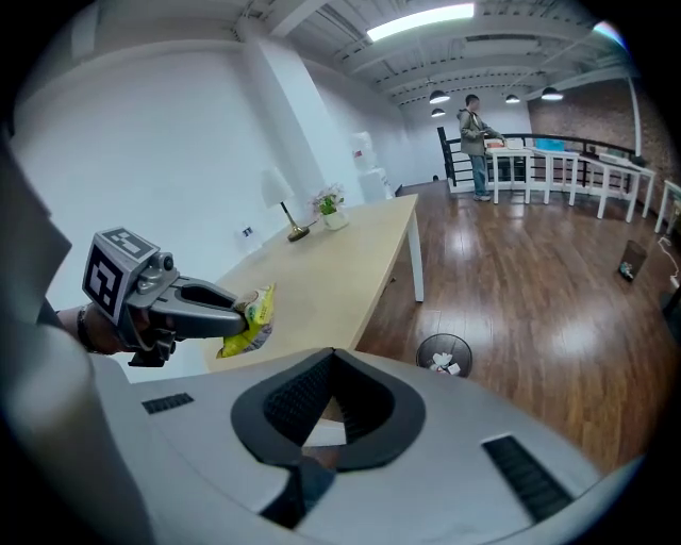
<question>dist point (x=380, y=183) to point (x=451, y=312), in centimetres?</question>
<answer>roughly 152.6 cm</answer>
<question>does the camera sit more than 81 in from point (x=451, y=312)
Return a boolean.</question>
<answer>false</answer>
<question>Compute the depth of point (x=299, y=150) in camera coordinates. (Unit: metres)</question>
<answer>roughly 1.160 m</answer>
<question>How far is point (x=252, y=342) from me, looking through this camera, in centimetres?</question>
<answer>roughly 15.7 cm</answer>
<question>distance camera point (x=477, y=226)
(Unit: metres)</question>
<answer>roughly 1.480 m</answer>
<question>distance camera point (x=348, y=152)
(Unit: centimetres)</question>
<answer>roughly 154.9 cm</answer>
